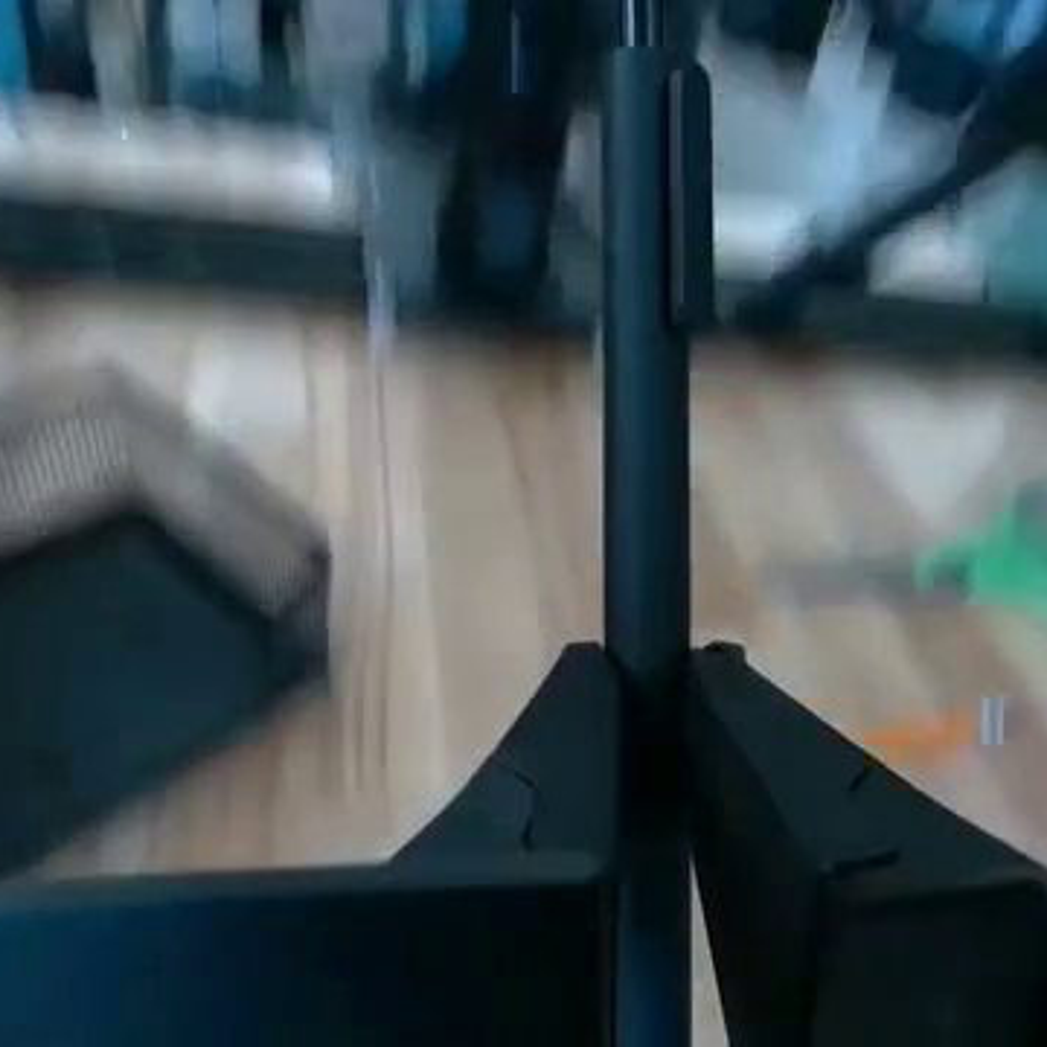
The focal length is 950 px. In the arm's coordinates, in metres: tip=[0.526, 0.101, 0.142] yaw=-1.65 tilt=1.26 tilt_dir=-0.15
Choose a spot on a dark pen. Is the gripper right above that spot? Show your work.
Dark pen: at (644, 382)
Going straight down, the gripper lands at: (678, 696)
Offset right in the image ≈ -0.011 m
Offset up in the image ≈ 0.011 m
Image right, in the arm's axes = (cos(yaw), sin(yaw)) = (cos(-1.65), sin(-1.65)) = (-0.079, -0.997)
Image up, in the arm's axes = (-sin(yaw), cos(yaw)) = (0.997, -0.079)
Move = offset right × image right + offset up × image up = -0.011 × (-0.079, -0.997) + 0.011 × (0.997, -0.079) = (0.012, 0.010) m
Target = tip + move = (0.526, 0.101) + (0.012, 0.010) = (0.538, 0.111) m
Length of the move = √(0.012² + 0.010²) = 0.016 m
Lined up (within 0.02 m)? 0.016 < 0.02, so yes
